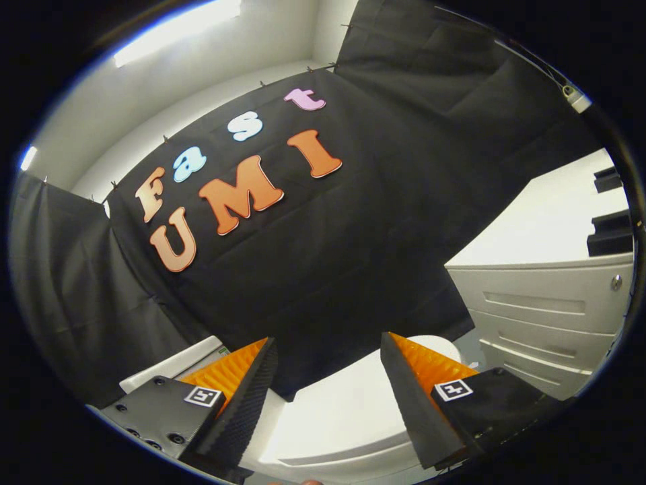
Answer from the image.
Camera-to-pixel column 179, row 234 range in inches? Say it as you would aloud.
Thirty-nine inches.
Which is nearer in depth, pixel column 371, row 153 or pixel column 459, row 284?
Pixel column 459, row 284.
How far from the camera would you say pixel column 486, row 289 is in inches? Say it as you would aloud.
Twelve inches.
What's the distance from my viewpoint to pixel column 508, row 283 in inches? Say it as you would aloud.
Ten inches.
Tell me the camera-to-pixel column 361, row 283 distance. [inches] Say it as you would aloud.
Thirty-six inches.
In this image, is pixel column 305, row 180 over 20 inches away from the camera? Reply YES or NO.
YES.
